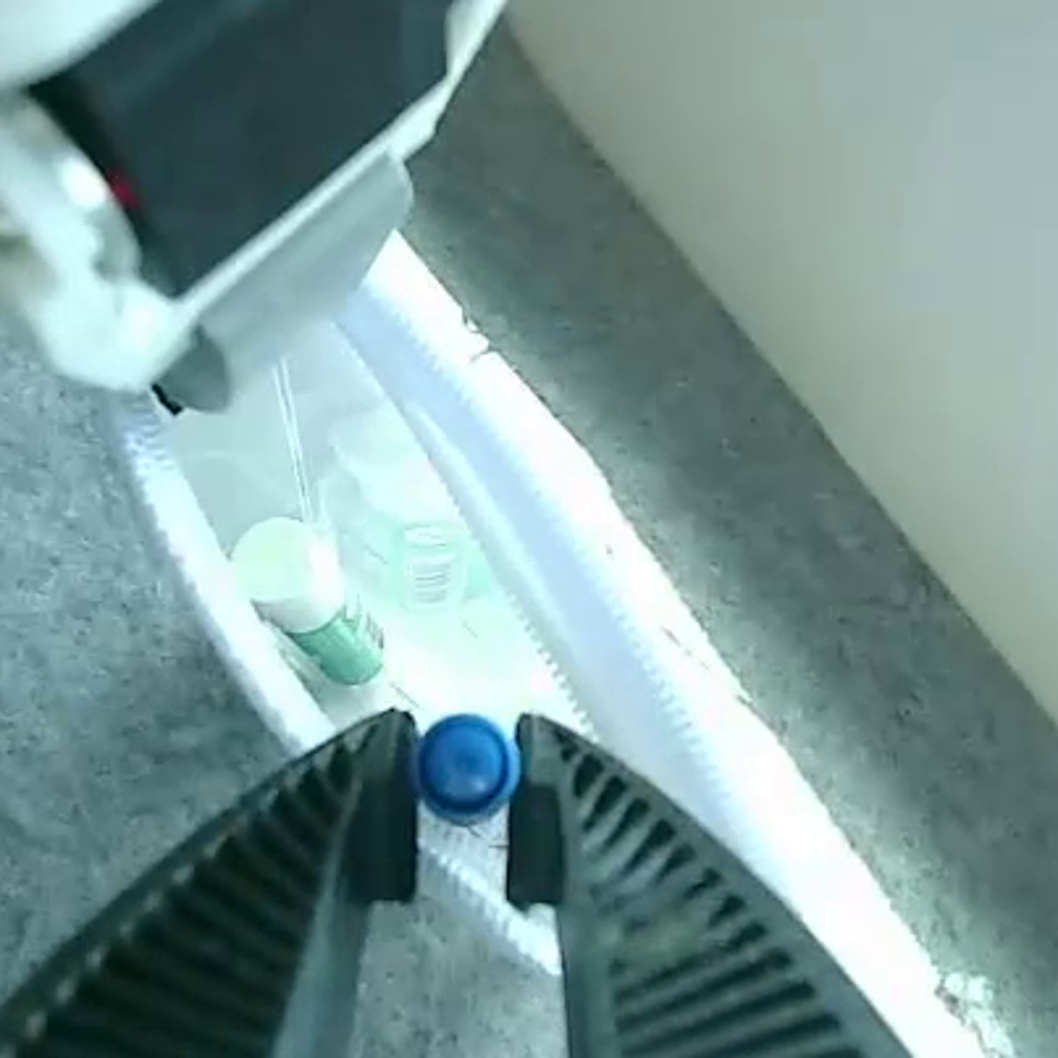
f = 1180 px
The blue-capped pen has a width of 11 mm.
